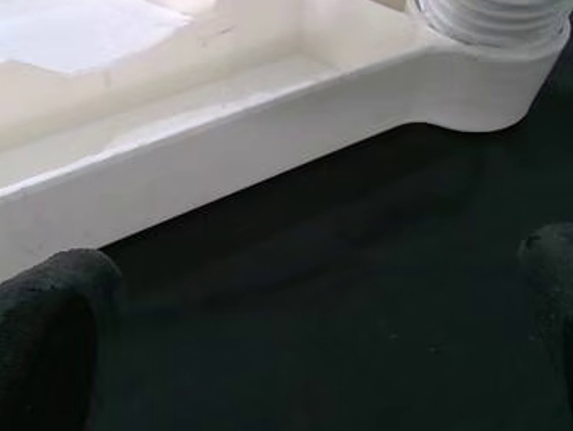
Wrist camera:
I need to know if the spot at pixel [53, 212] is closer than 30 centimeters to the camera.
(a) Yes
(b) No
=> a
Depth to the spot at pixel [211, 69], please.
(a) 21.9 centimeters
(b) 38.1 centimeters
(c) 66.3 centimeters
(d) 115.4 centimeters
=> a
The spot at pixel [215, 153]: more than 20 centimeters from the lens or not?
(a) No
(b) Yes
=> a
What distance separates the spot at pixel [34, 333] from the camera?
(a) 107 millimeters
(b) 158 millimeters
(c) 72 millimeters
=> c
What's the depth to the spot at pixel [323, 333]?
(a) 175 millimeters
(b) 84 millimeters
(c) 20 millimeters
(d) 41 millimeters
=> a
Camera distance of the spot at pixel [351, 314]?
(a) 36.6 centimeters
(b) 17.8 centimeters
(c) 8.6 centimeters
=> b
